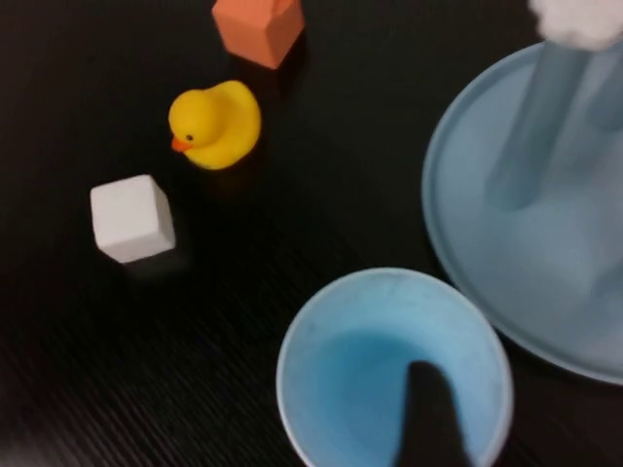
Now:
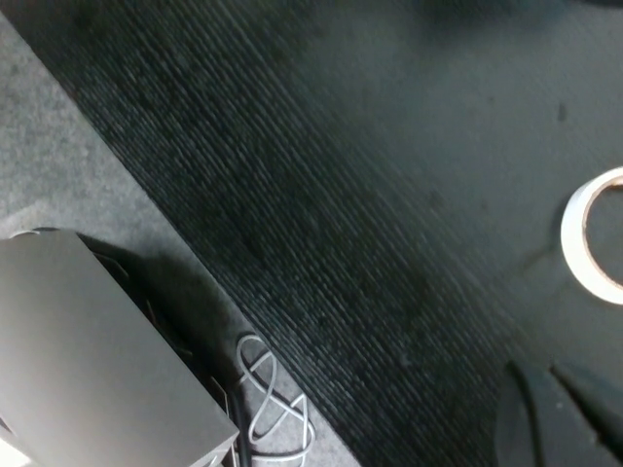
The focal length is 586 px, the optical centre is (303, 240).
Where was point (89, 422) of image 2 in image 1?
out of view
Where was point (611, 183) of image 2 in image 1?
out of view
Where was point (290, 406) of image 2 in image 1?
out of view
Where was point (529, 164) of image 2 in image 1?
out of view
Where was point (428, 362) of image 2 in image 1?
out of view
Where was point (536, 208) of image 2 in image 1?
out of view
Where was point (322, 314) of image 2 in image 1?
out of view
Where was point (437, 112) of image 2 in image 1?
out of view
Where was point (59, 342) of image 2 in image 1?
out of view
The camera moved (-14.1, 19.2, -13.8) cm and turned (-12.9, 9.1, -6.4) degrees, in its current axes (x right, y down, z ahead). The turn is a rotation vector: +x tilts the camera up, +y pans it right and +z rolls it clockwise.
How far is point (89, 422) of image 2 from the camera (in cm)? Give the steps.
Match in image 1: out of view, so can't triangulate
Depth: about 60.0 cm
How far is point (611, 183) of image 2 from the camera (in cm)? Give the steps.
Match in image 1: out of view, so can't triangulate
Depth: about 41.9 cm
